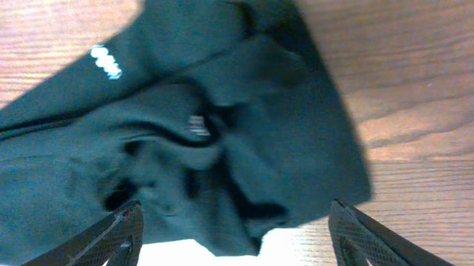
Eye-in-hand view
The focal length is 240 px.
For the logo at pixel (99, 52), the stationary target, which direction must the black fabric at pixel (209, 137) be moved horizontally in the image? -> Left
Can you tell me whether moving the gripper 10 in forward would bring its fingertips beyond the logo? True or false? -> True
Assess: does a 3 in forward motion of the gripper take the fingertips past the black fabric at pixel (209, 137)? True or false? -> False
